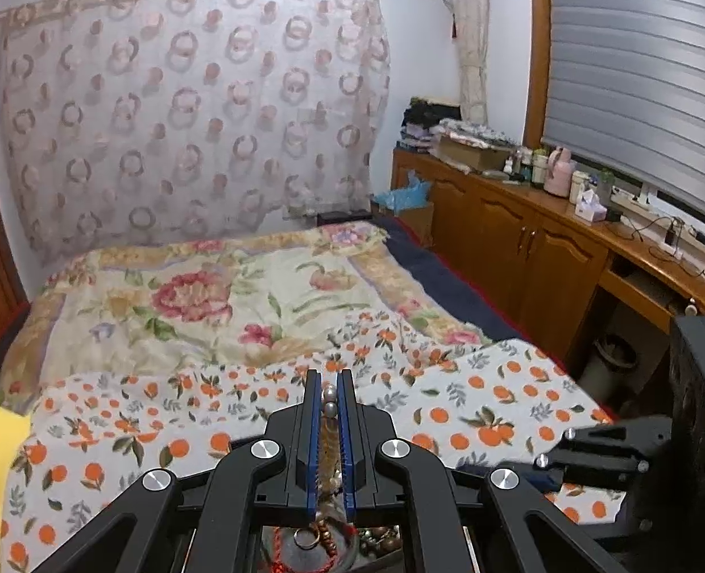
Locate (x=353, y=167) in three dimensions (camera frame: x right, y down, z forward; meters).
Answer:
(0.015, -0.748, 2.108)

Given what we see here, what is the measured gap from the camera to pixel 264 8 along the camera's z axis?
1.42 m

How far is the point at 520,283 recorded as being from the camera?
1485mm

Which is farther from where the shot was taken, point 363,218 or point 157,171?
point 363,218

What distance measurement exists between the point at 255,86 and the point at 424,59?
113.3 centimetres

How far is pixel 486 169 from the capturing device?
1.64 meters

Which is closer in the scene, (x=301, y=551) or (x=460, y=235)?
(x=301, y=551)

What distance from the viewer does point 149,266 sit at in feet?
3.60

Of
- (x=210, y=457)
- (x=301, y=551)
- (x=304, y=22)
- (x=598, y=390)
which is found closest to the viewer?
(x=301, y=551)

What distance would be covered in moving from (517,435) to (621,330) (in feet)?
5.04

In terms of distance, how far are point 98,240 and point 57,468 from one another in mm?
1880

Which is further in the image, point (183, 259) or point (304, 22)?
point (304, 22)

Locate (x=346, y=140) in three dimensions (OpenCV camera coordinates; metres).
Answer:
(-0.027, -0.886, 2.004)

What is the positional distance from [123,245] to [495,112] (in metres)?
2.37

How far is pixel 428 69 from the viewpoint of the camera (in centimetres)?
198.3

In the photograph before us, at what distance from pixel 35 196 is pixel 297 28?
175.8cm

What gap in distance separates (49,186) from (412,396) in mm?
2089

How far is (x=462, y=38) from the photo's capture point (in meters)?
1.68

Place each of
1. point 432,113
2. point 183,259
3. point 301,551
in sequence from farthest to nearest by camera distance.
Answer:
1. point 432,113
2. point 183,259
3. point 301,551

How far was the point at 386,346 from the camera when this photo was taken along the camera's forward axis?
28.76 inches

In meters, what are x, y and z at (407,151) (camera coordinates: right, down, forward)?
(0.360, -0.854, 2.092)

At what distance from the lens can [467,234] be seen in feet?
5.76

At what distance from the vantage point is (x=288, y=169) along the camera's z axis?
1969 mm
